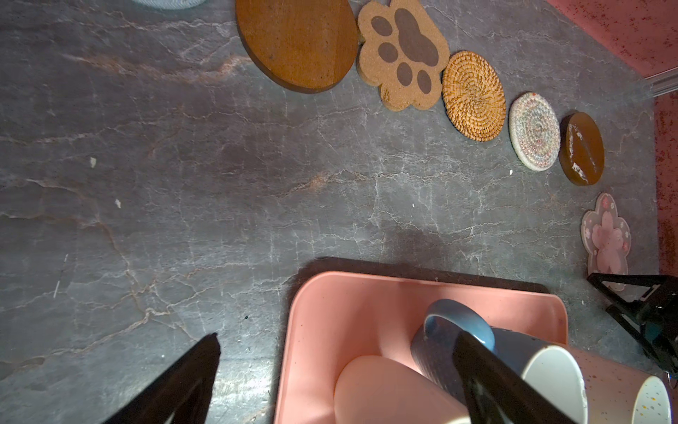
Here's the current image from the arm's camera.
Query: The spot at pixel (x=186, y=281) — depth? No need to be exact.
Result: 17 cm
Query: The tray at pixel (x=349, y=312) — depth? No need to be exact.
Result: 22 cm
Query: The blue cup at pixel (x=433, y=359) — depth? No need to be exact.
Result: 20 cm
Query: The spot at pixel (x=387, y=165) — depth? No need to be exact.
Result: 25 cm
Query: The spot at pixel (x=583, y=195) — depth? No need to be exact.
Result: 39 cm
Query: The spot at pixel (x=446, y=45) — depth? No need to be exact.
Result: 28 cm
